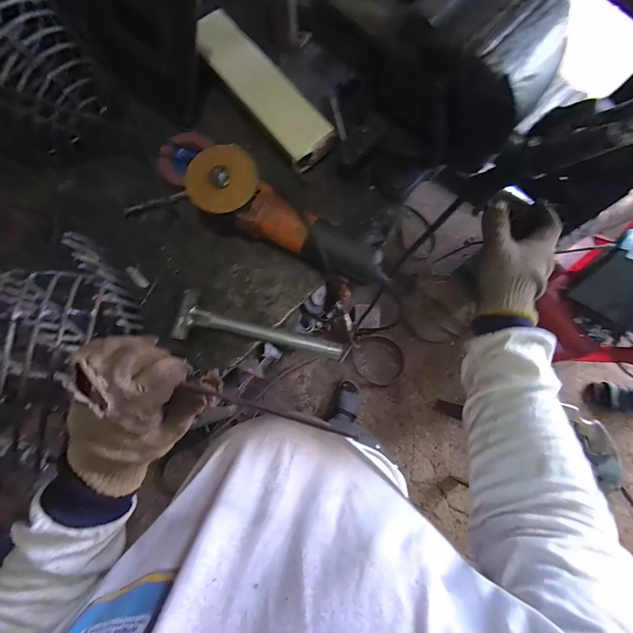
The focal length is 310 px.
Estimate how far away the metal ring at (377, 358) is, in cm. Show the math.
Opposite edges: (351, 360), (404, 360)
Real size across the line of sight ≈ 22.9 cm
Apparent size = 404 - 351 = 53 px
Distance = focal length · real size / apparent size = 310 · 22.9 / 53 = 133.9 cm
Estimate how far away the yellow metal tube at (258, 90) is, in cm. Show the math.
Opposite edges: (203, 16), (322, 157)
Real size across the line of sight ≈ 29.5 cm
Apparent size = √((322 - 203)² + (157 - 16)²) = 185 px
Distance = focal length · real size / apparent size = 310 · 29.5 / 185 = 49.4 cm
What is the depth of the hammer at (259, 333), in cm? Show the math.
Opposite edges: (180, 306), (340, 359)
Real size across the line of sight ≈ 24.3 cm
Apparent size = √((340 - 180)² + (359 - 306)²) = 169 px
Distance = focal length · real size / apparent size = 310 · 24.3 / 169 = 44.6 cm
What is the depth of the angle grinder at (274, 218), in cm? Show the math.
Opposite edges: (159, 157), (390, 281)
Real size across the line of sight ≈ 37.1 cm
Apparent size = √((390 - 159)² + (281 - 157)²) = 262 px
Distance = focal length · real size / apparent size = 310 · 37.1 / 262 = 43.9 cm
